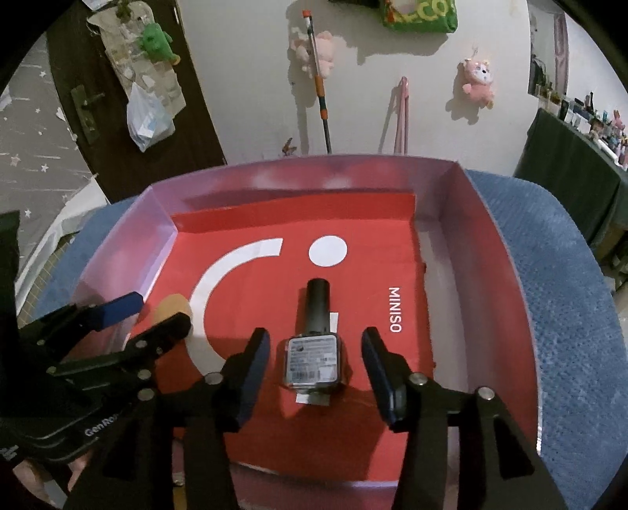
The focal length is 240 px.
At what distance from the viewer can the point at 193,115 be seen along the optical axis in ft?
3.194

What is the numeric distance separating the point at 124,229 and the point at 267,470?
25.2 cm

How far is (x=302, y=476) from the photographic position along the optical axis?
0.337ft

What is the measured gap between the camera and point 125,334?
0.583 feet

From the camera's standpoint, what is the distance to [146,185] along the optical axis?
2.580ft

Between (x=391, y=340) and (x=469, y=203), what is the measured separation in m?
0.110

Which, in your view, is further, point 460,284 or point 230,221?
point 230,221

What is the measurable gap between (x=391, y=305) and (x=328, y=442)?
101 mm

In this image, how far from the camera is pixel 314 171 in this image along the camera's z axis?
0.189 meters

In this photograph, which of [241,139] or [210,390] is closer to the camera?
[210,390]

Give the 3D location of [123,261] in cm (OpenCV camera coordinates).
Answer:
(-19.9, -1.1, 19.3)

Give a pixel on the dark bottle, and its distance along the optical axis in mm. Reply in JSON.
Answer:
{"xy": [314, 353], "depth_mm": 131}

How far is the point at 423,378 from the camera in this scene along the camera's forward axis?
76 millimetres

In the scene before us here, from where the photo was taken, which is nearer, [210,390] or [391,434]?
[210,390]

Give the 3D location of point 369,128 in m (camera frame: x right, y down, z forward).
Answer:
(0.279, -0.739, 1.050)

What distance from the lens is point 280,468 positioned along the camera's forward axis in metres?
0.107

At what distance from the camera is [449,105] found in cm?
82.7

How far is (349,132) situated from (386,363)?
4.160 feet

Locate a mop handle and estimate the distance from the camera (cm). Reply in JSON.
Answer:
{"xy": [320, 98], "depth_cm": 85.1}

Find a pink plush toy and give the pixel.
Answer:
[479, 81]
